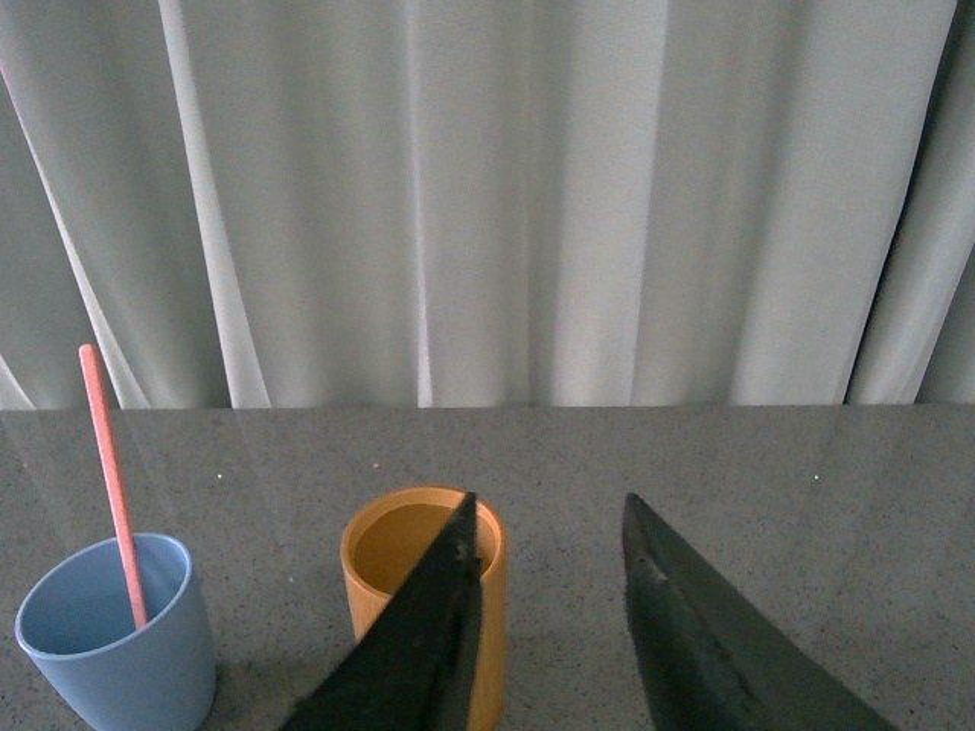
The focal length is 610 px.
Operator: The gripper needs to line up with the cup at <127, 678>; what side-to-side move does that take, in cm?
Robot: Roughly 18.1 centimetres to the left.
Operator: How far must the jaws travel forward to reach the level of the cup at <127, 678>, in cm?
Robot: Around 9.9 centimetres to go.
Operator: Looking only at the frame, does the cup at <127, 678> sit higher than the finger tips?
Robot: No.
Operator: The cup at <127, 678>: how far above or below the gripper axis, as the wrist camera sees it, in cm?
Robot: 20.0 centimetres down in the tool frame.
